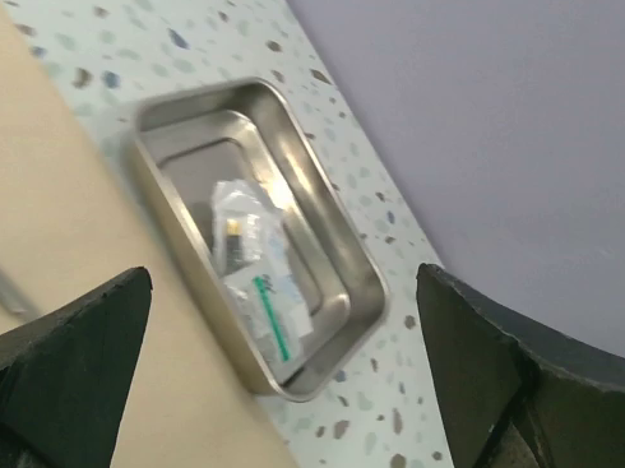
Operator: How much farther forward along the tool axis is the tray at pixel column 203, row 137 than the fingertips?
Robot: 238 millimeters
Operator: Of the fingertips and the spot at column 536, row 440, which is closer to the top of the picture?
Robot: the fingertips
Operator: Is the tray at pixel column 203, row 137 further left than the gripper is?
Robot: yes
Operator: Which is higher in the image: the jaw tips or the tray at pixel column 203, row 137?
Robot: the tray at pixel column 203, row 137
